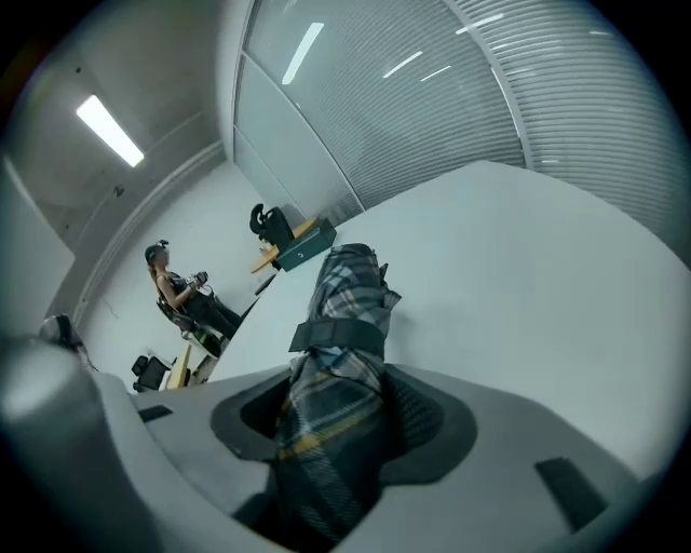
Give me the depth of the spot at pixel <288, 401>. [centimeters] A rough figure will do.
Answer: roughly 8 centimeters
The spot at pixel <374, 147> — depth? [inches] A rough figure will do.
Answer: roughly 30 inches
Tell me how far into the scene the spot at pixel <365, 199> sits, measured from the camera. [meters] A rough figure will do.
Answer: roughly 1.13 meters
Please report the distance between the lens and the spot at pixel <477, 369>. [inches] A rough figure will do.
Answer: roughly 4 inches
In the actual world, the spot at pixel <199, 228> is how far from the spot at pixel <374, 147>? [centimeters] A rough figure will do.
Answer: roughly 295 centimeters
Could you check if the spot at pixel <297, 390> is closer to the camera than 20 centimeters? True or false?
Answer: true
